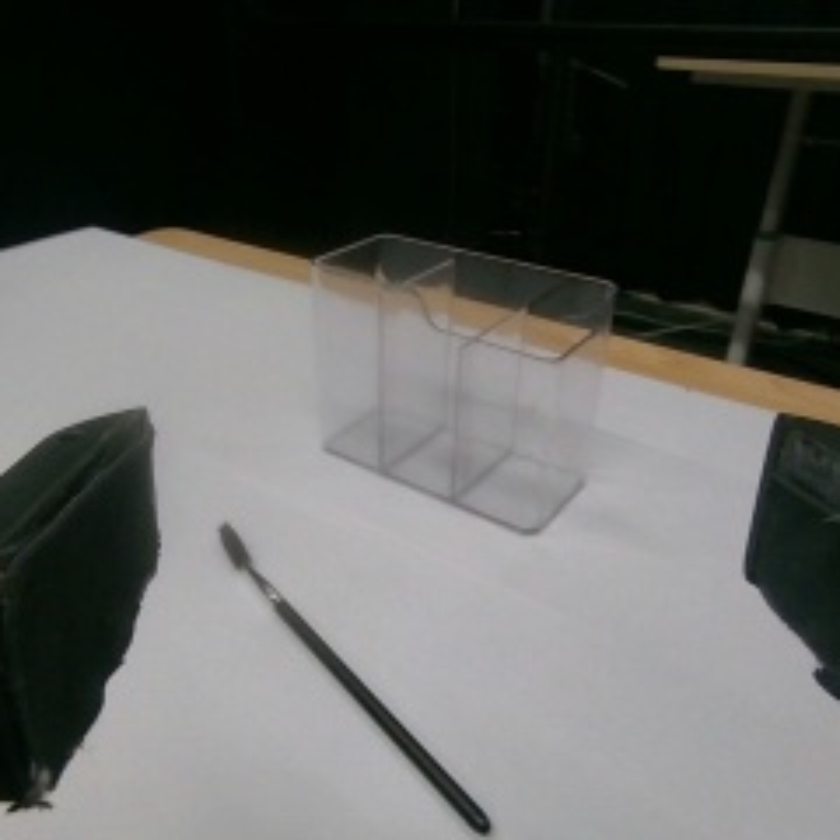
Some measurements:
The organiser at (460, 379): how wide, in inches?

5 in.

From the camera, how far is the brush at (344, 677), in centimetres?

27 cm.

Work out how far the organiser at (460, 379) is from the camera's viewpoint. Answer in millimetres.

321 mm.

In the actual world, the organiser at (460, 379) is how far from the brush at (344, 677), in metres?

0.13 m.

